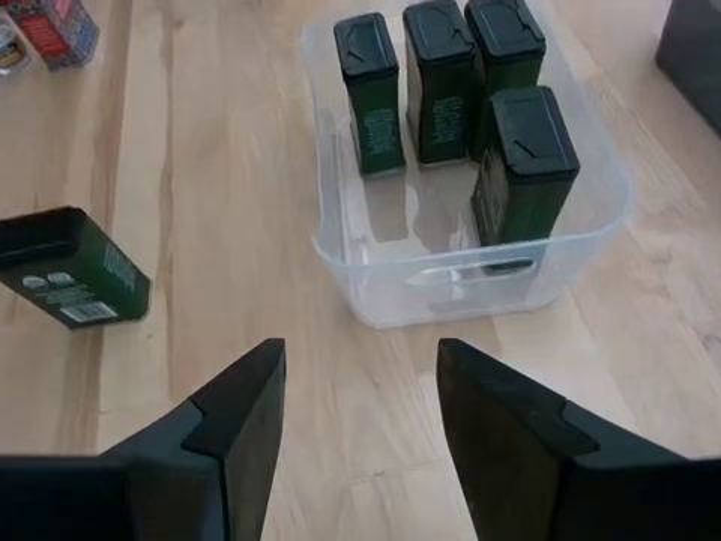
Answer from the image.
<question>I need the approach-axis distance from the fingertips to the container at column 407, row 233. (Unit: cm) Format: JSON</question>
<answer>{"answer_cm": 20}</answer>
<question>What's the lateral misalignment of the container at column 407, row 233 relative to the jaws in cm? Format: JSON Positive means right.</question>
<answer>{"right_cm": 5}</answer>
